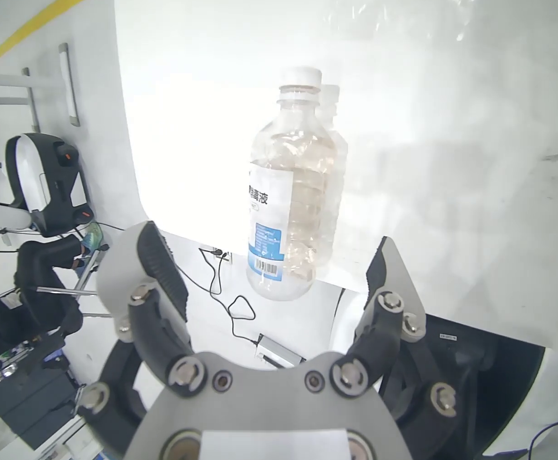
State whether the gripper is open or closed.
The gripper is open, with a wide gap between its fingers.
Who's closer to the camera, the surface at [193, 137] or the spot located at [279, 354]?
the surface at [193, 137]
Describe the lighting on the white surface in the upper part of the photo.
The lighting is very bright, leaving parts of the white surface overexposed.
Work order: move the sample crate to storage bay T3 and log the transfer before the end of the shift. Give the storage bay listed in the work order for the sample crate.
The sample crate goes to storage bay T3.
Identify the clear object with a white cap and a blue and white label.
It is a transparent plastic bottle.
